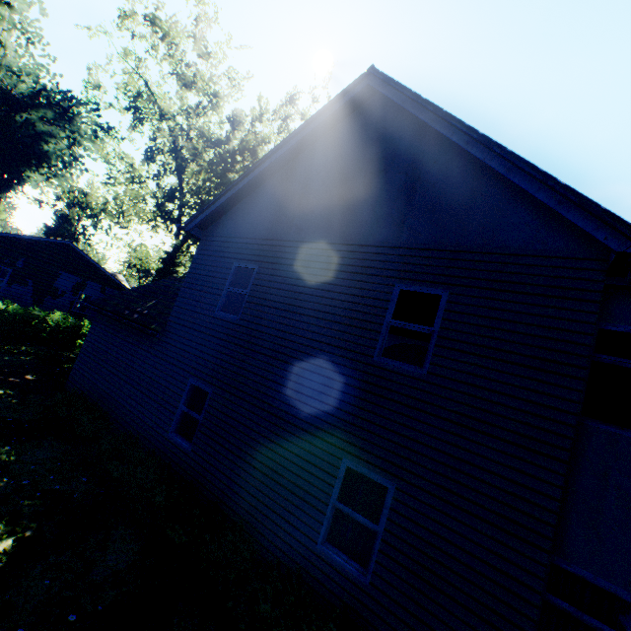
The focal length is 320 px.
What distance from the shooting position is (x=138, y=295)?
43.8 feet

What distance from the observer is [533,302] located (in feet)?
16.5

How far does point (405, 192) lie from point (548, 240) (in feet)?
9.53

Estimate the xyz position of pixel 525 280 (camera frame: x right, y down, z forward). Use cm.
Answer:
(344, -58, 519)

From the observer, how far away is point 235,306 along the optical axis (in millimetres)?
11961

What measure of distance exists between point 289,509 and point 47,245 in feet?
84.1

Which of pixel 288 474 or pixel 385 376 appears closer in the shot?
pixel 385 376

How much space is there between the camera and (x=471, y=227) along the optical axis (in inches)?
233

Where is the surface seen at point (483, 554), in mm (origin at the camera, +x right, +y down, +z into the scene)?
(2371, 3372, 4449)

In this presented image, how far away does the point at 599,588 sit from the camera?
4336mm

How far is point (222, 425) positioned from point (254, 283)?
145 inches

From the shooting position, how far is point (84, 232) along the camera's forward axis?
149 feet

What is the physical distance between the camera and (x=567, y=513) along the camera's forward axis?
4.52m

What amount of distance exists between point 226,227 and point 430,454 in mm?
8417

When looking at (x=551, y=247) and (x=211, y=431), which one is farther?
(x=211, y=431)

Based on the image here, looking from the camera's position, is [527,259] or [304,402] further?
[304,402]

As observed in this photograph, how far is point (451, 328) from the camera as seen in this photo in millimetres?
5566

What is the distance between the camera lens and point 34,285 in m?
21.8

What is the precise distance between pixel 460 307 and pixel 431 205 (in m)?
2.30

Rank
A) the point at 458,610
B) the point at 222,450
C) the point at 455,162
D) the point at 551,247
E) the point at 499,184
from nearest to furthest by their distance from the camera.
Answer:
1. the point at 458,610
2. the point at 551,247
3. the point at 499,184
4. the point at 455,162
5. the point at 222,450

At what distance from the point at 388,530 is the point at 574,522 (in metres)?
2.62

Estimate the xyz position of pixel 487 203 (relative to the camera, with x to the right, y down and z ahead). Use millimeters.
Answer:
(3210, -2088, 5887)

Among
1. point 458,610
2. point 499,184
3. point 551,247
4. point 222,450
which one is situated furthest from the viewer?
point 222,450
